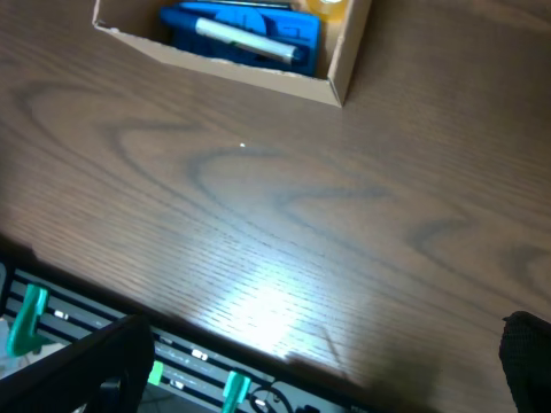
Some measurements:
Determine the left-right offset of the box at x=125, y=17 from the fingertips. Round it. Reply in plain English.
Maybe 16 cm to the left.
Question for the scene: gripper goes 50 cm ahead in its facing direction — is the box still beyond it?
no
